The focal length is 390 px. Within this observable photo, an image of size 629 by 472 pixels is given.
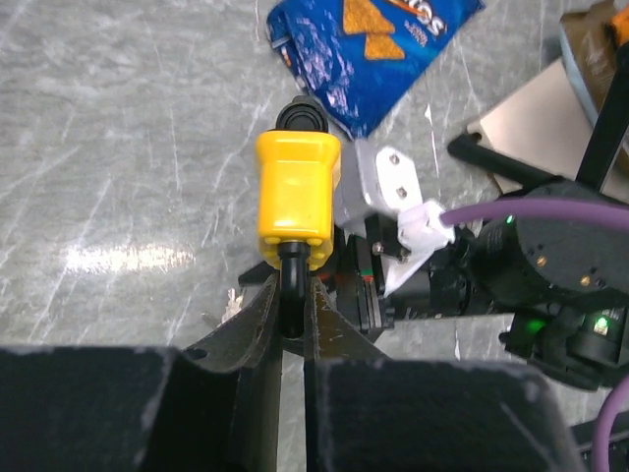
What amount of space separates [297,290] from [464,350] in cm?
40.6

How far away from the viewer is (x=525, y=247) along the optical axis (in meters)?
0.182

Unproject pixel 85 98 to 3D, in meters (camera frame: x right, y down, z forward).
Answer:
(-0.213, -0.131, 0.356)

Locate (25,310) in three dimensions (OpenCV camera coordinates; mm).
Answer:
(-239, 59, 315)

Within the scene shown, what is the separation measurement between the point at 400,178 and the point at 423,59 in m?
0.363

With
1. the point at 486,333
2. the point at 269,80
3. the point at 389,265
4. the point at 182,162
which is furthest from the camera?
the point at 486,333

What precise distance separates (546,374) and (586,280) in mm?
97

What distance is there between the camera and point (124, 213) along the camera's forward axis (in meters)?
0.353

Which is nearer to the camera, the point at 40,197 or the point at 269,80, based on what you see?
the point at 40,197

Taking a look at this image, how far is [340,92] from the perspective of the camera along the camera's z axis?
0.423 metres

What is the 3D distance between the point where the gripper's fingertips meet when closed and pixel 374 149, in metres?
0.079

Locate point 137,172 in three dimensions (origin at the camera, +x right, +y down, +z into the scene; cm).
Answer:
(-16.7, -6.2, 36.2)

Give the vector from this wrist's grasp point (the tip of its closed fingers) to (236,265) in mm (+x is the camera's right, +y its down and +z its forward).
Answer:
(-70, 9, 232)

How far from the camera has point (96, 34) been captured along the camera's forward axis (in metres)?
0.368

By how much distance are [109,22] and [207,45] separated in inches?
3.71

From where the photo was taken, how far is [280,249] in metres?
0.119

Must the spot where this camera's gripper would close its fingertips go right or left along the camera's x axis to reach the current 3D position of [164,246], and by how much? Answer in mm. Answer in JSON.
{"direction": "left", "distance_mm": 134}

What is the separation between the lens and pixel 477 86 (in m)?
0.538

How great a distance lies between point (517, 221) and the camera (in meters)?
0.185

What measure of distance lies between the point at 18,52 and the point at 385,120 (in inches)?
14.89

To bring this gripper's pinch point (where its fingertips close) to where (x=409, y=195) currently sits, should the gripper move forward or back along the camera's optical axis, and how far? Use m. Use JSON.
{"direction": "forward", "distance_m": 0.035}

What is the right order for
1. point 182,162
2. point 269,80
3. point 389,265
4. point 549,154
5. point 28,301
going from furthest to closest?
point 549,154 > point 269,80 > point 182,162 > point 28,301 > point 389,265

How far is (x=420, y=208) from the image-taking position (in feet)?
0.588

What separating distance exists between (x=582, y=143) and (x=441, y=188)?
25.4 centimetres

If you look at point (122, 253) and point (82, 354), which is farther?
point (122, 253)

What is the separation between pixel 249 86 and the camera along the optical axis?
41.6 centimetres

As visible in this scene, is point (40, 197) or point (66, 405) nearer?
point (66, 405)
